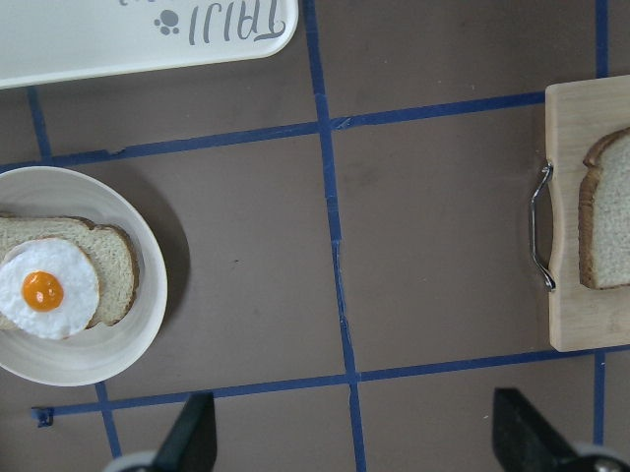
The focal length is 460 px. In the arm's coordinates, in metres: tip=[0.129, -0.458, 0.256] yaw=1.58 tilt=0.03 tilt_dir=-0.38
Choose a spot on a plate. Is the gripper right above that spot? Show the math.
Plate: pixel (89, 362)
Going straight down, the gripper lands at: (334, 259)
Offset right in the image ≈ -0.231 m
Offset up in the image ≈ -0.093 m
Image right, in the arm's axes = (cos(yaw), sin(yaw)) = (cos(1.58), sin(1.58)) = (-0.009, 1.000)
Image up, in the arm's axes = (-sin(yaw), cos(yaw)) = (-1.000, -0.009)
Move = offset right · image right + offset up · image up = -0.231 · (-0.009, 1.000) + (-0.093) · (-1.000, -0.009) = (0.095, -0.230) m
New position = tip + move = (0.129, -0.458) + (0.095, -0.230) = (0.224, -0.688) m
Distance to move = √(0.095² + (-0.230)²) = 0.249 m
Lined up (within 0.02 m)? 0.249 ≥ 0.02, so no
